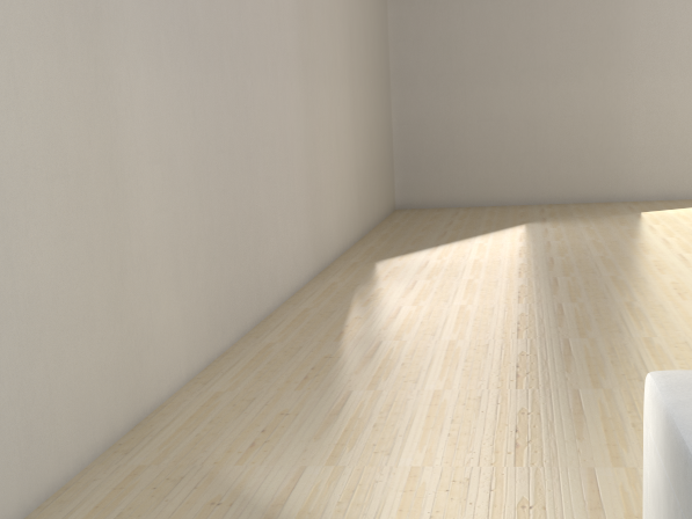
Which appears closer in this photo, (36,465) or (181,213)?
(36,465)

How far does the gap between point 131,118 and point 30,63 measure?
2.59 feet

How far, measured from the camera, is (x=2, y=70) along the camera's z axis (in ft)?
9.65

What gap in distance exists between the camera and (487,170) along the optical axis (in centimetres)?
1150

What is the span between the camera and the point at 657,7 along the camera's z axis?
1096cm

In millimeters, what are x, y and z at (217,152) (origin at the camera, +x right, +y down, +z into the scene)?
(-611, -507, 4945)

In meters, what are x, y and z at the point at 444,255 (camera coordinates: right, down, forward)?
(0.75, -0.03, 7.85)

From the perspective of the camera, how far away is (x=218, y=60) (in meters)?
5.02

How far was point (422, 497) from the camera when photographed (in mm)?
2930

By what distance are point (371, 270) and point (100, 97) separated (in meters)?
3.87

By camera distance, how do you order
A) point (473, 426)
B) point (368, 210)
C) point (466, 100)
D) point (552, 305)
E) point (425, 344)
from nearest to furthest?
1. point (473, 426)
2. point (425, 344)
3. point (552, 305)
4. point (368, 210)
5. point (466, 100)

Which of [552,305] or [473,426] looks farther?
[552,305]

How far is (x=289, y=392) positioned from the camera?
13.6 feet

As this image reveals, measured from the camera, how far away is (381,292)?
637cm

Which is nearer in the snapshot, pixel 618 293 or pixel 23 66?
pixel 23 66

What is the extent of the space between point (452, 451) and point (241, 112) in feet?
8.69

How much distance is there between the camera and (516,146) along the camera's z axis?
1140 cm

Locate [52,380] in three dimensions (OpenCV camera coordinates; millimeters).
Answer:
(-900, 372, 3154)

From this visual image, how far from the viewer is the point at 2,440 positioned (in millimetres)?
2840

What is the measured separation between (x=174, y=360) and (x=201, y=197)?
0.82 meters

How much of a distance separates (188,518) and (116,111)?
1576 millimetres

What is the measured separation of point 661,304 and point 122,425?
3160mm

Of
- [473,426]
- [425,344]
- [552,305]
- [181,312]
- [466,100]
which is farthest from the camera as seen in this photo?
[466,100]
